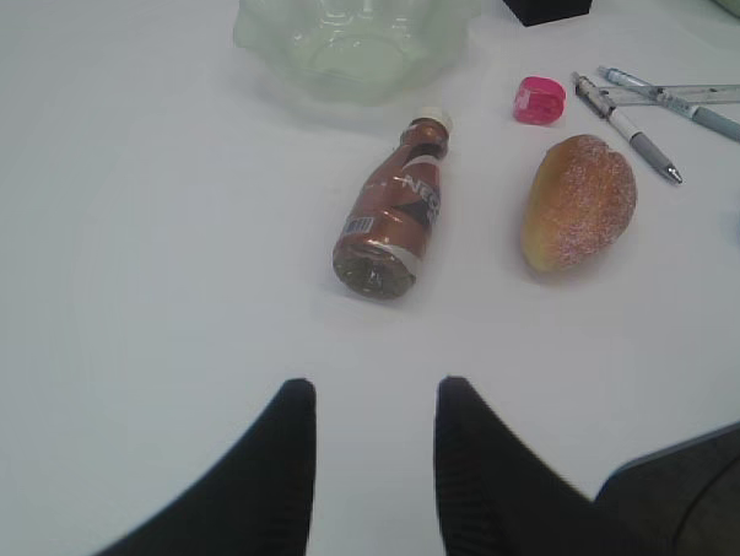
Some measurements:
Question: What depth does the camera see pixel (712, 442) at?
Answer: The camera is 14.0 inches from pixel (712, 442).

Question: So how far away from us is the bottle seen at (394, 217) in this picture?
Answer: Somewhere near 15.3 inches.

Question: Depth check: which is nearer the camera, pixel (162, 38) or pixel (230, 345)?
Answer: Pixel (230, 345) sits closer.

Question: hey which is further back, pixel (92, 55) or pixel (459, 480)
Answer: Pixel (92, 55) is deeper.

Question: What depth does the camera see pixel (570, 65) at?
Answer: About 22.4 inches from the camera.

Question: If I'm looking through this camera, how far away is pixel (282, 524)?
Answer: About 3.3 inches.

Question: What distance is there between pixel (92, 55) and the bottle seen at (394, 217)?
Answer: ~16.3 inches

